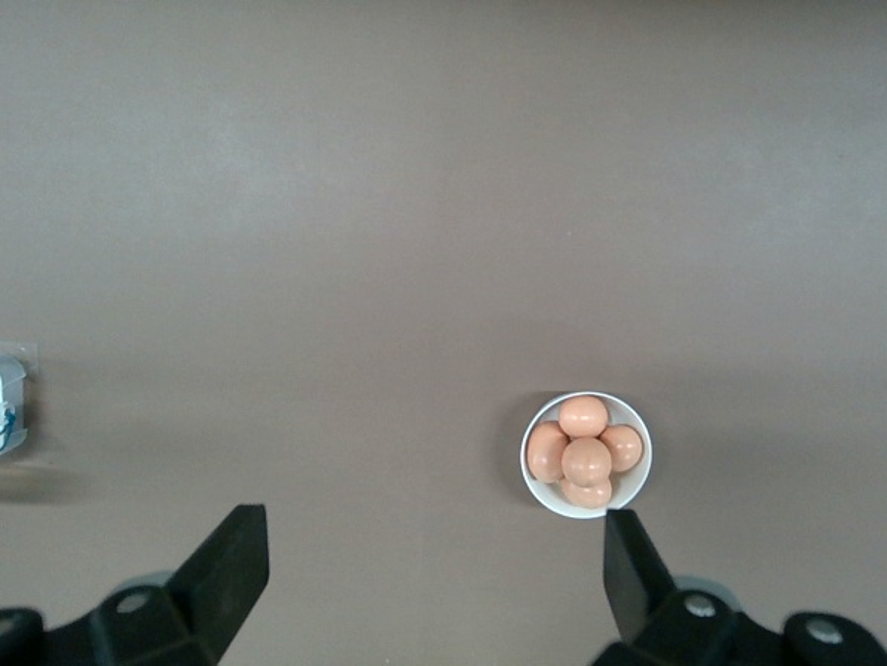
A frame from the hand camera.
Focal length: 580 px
Operator: Is the bowl at [626, 483] inside 63 centimetres of the manipulator's finger tips?
Robot: yes
